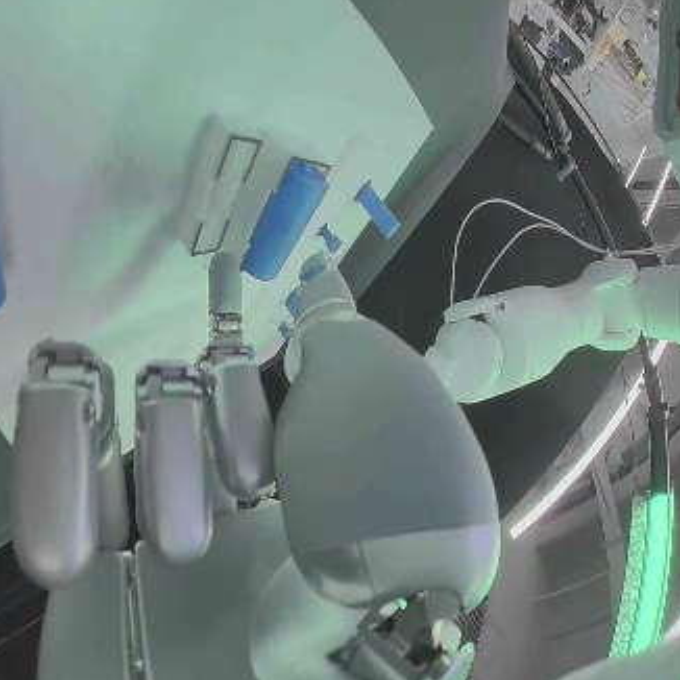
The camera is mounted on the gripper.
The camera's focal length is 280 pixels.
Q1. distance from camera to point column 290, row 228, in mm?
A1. 143

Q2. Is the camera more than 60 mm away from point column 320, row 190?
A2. Yes

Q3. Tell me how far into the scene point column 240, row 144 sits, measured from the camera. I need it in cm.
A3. 10.0

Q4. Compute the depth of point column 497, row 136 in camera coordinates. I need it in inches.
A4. 23.1

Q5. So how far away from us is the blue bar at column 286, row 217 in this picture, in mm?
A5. 138

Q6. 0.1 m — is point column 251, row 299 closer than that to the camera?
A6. No

